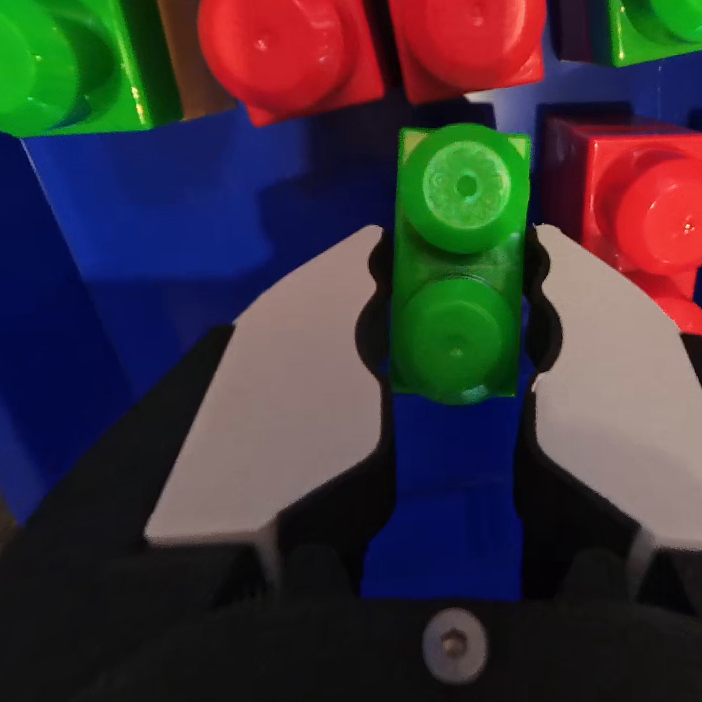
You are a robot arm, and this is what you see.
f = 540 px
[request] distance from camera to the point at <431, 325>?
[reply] approx. 0.107 meters
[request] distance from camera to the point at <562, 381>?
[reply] approx. 0.079 meters
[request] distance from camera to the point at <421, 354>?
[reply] approx. 0.109 meters
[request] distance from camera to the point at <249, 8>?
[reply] approx. 0.092 meters
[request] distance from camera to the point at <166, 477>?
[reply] approx. 0.077 meters
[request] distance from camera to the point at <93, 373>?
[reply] approx. 0.219 meters
